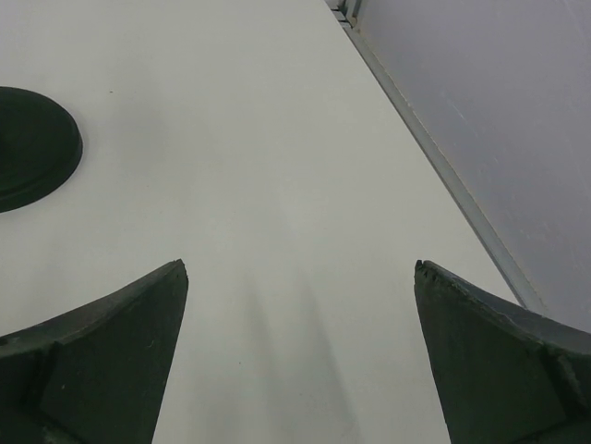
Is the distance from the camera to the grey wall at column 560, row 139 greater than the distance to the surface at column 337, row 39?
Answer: No.
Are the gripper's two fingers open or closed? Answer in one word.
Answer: Open
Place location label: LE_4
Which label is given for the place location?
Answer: LE_4
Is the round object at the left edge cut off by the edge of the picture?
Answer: Yes, only part of the round object is in view.
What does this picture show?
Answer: Two dark gripper fingers are over a plain pale surface, with a dark round object at the left edge and a greyish upright panel on the right.
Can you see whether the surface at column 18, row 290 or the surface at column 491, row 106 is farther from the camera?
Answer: The surface at column 491, row 106, it's more distant.
